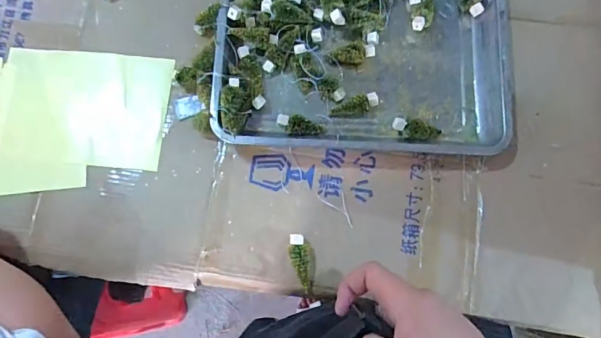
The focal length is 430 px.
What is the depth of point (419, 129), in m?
0.643
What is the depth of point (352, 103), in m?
0.652
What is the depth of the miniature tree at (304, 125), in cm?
65.4
